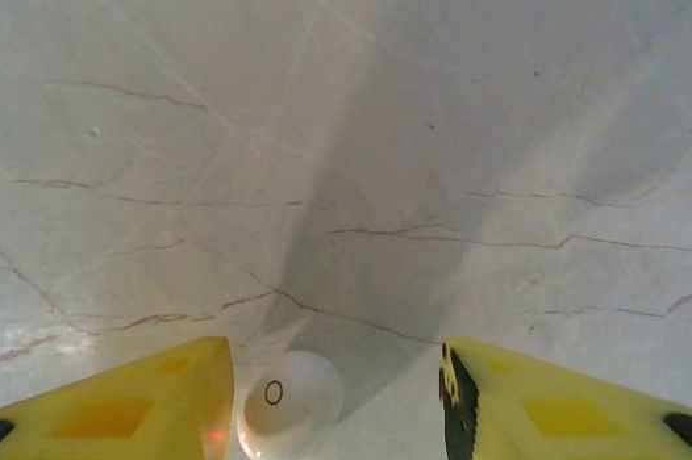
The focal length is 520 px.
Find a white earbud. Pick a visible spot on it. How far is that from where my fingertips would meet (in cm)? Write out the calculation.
Where the fingertips would meet: at (336, 364), depth ≈ 9.3 cm
White earbud: at (295, 404), depth ≈ 9.0 cm
Forward = object depth − fingertip depth = 9.0 − 9.3 = -0.3 cm
Right of the fingertips ≈ -0.7 cm
Down from the fingertips ≈ 0.6 cm
Distance = √(forward² + right² + down²) = √((-0.3)² + (-0.7)² + 0.6²) = 1.0 cm
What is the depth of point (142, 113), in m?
0.085
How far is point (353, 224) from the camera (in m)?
0.097
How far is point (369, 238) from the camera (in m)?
0.098
